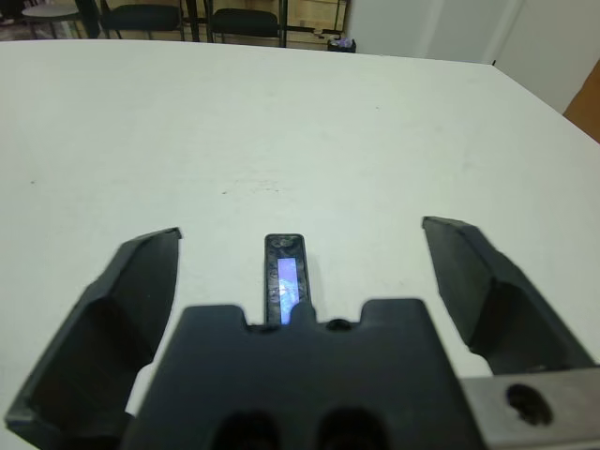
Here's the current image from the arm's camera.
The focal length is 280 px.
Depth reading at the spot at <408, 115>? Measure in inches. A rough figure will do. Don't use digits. Fourteen inches.
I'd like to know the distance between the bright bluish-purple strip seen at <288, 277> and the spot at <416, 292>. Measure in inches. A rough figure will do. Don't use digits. Four inches.
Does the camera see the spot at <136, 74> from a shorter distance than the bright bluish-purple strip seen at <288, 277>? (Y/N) N.
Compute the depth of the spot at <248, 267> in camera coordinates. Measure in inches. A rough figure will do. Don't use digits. Seven inches.
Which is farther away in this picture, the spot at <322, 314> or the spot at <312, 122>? The spot at <312, 122>.
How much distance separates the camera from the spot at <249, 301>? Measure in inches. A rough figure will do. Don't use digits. Seven inches.
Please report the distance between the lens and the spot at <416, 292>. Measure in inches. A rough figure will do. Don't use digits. Seven inches.
